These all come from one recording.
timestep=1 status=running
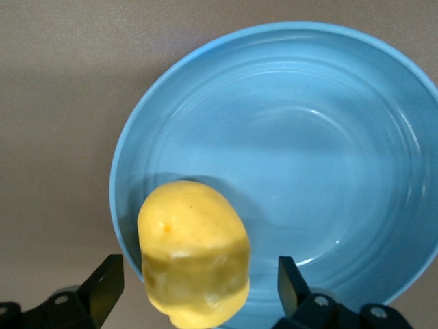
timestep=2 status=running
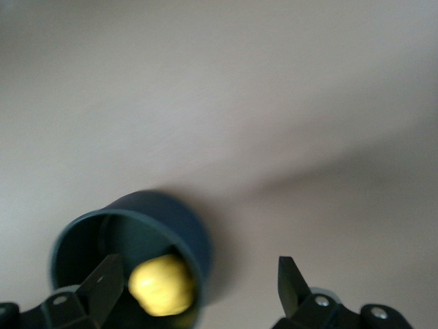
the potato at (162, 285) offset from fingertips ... left by 5.0cm, down by 8.1cm, forward by 10.9cm
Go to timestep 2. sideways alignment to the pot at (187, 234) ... left by 2.3cm
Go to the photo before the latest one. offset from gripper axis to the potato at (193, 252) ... left by 0.3cm, up by 1.9cm
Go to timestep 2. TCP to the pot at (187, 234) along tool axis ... 11.3cm
